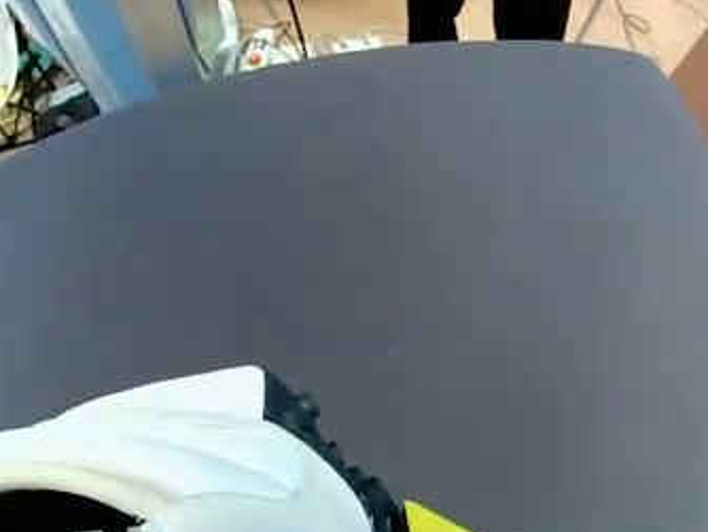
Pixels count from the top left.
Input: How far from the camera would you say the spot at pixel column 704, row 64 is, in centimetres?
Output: about 122.5 centimetres
